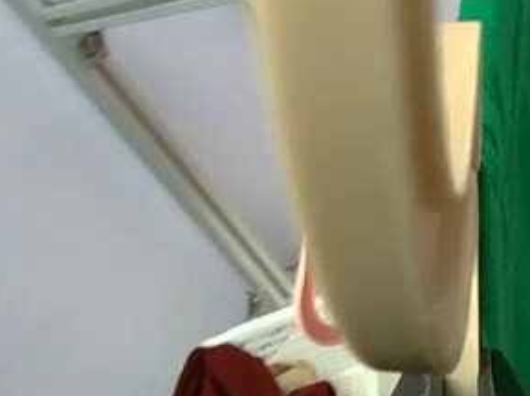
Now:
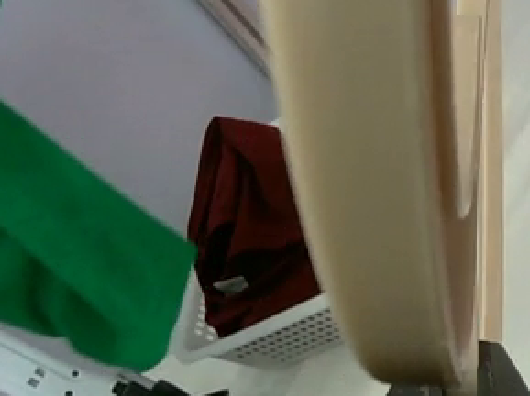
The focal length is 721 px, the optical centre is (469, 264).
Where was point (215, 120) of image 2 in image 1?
[197, 351]
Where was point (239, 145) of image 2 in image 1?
[222, 379]
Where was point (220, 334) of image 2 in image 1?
out of view
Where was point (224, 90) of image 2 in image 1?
[193, 282]
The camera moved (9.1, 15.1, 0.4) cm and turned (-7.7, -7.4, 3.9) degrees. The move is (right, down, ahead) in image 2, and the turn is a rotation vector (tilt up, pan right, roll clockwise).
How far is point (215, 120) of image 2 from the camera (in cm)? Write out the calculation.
Match in image 1: (197, 351)
Lens distortion: small
Corrected for the turn = (197, 351) rotated by (7.7, 7.4, -3.9) degrees = (304, 267)
Disparity in y = 267 - 120 = 147 px
Pixels from centre = 267 - 264 = 3 px
Depth = (focal length * move down - pixels from centre * move ahead) / disparity = (721 * 15.1 - 3 * 0.4) / 147 = (10887.1 - 1.2) / 147 = 10885.9 / 147 = 74.1 cm
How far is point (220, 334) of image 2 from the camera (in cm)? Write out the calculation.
Match in image 1: out of view, so can't triangulate
Depth by eye: about 73.0 cm
